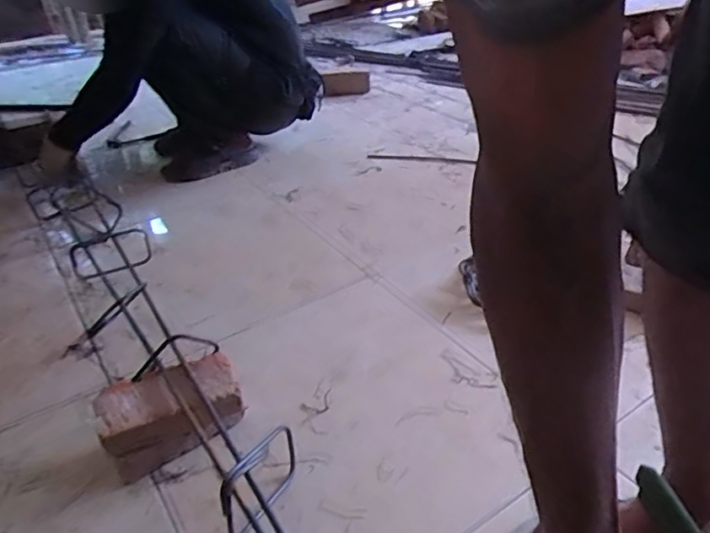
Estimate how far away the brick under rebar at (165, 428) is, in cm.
75.7
